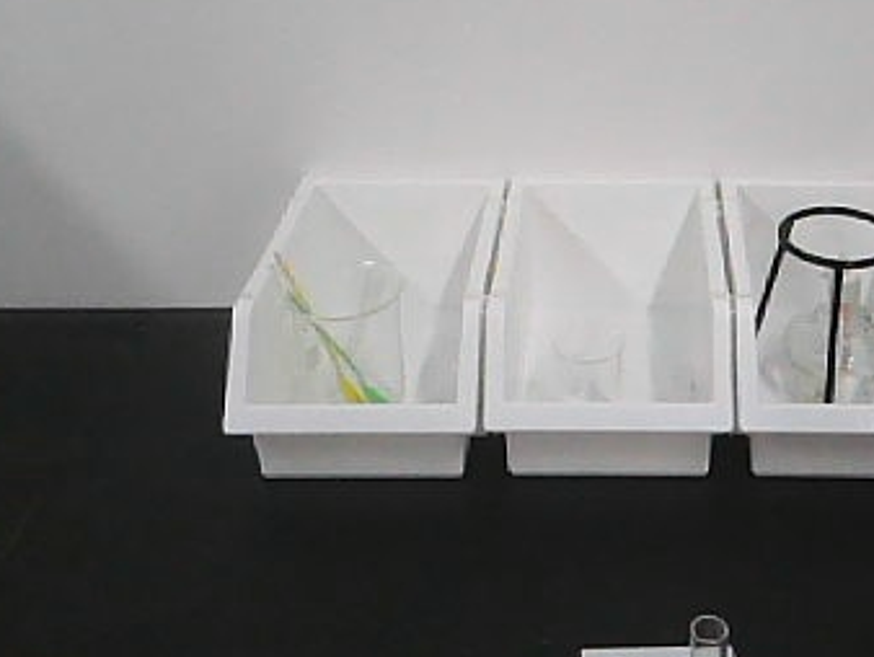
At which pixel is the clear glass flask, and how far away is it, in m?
(864, 324), 0.877 m
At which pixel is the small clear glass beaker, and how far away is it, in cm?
(590, 353), 93.2 cm
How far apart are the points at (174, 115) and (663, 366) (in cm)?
40.8
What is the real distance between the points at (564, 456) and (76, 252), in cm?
45.4
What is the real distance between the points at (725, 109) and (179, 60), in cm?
40.3
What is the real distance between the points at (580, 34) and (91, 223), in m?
0.413
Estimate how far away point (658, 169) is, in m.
0.966
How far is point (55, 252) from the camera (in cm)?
100.1
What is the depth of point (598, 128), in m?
0.952
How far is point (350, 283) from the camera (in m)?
0.974
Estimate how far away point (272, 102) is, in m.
0.940
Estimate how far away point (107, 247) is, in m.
1.001
